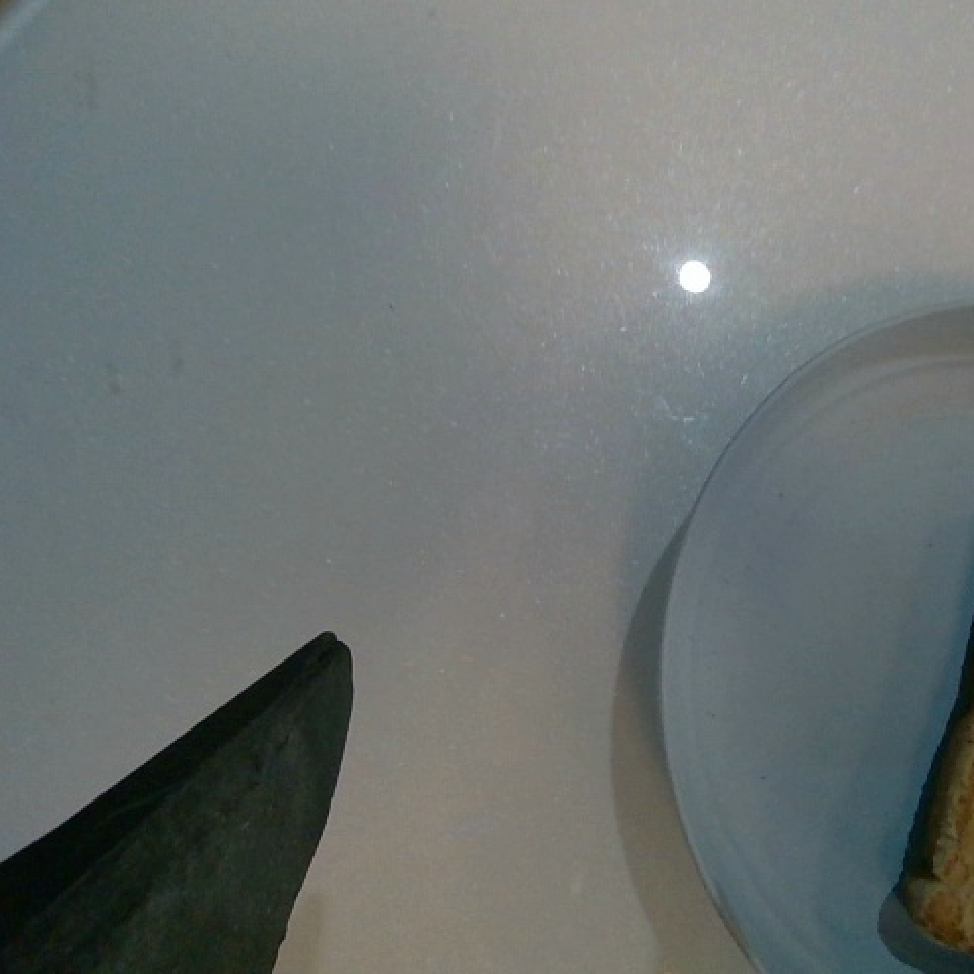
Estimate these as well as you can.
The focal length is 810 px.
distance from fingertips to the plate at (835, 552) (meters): 0.131
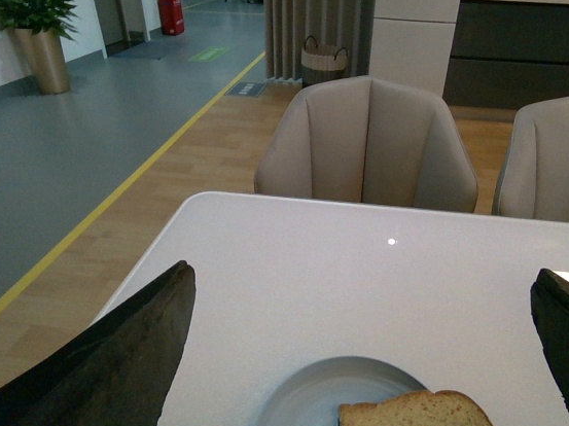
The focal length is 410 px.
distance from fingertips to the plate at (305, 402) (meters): 0.397
